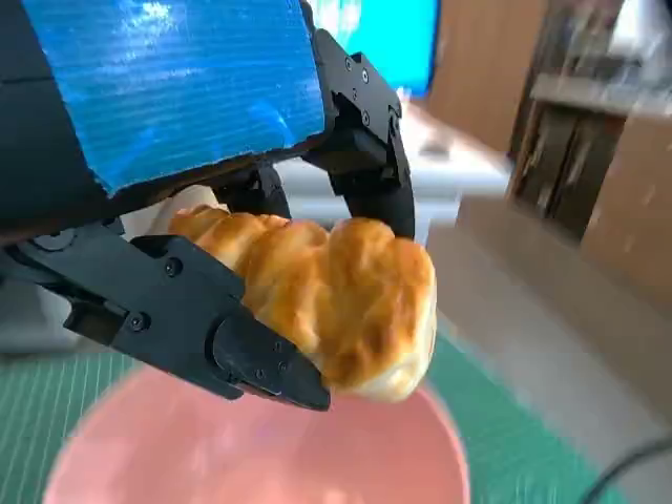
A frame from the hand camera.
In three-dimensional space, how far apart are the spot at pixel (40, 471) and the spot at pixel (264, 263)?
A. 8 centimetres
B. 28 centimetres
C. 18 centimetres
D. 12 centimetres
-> B
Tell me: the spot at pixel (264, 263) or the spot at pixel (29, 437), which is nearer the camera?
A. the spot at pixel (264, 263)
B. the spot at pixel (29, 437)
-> A
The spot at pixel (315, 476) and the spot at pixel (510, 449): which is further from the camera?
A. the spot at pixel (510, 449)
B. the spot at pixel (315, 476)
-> A
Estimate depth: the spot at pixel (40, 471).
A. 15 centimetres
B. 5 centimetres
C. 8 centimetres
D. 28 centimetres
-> D
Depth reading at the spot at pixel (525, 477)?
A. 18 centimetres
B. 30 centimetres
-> B
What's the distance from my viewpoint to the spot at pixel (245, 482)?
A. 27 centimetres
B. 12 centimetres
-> A
